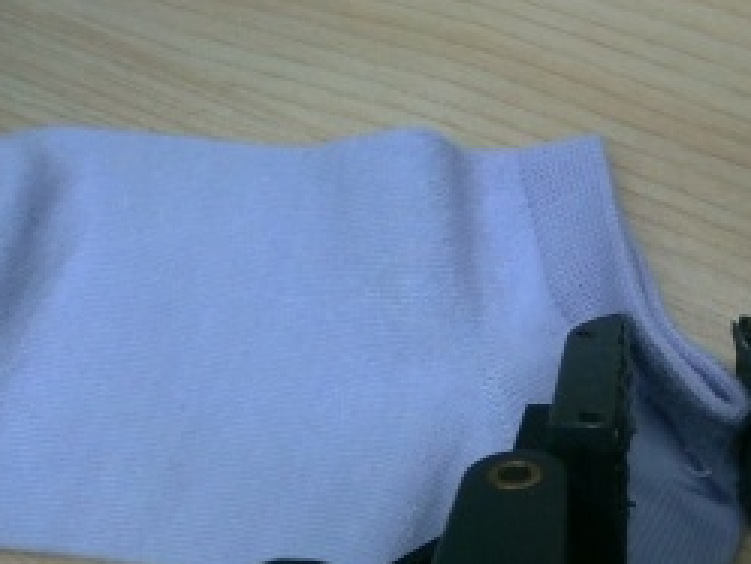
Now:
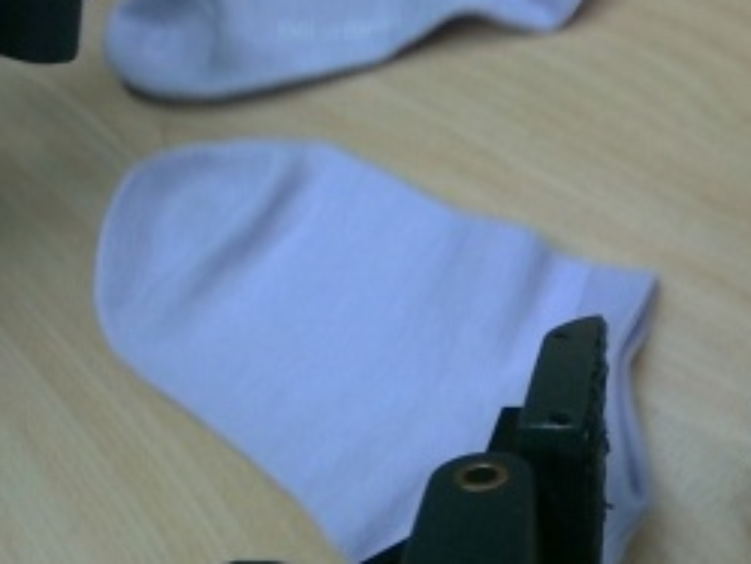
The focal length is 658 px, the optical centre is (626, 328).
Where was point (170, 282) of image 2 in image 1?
out of view
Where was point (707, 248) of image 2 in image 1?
[82, 8]
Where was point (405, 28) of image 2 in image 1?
out of view
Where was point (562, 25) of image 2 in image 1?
out of view
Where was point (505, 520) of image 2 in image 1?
on the gripper
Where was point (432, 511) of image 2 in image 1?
on the gripper
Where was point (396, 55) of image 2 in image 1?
out of view
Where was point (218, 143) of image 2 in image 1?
out of view
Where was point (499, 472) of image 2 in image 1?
on the gripper
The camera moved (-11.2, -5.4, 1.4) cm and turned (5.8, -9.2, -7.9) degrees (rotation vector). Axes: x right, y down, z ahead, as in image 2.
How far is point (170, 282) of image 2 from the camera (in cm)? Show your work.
Match in image 1: out of view, so can't triangulate
Depth by eye ≈ 18.3 cm
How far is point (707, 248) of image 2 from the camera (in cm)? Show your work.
Match in image 1: (82, 8)
Lens distortion: small
Without the rotation = (82, 8) rotated by (-5.8, 9.2, 7.9) degrees = (295, 60)
Parallax in x = 295 - 707 = -412 px
Pixels from centre = 295 - 626 = -331 px
Depth = (focal length * move right - pixels from centre * move ahead) / parallax = (658 * (-11.2) - (-331) * 1.4) / (-412) = (-7369.6 - (-463.4)) / (-412) = -6906.2 / (-412) = 16.8 cm
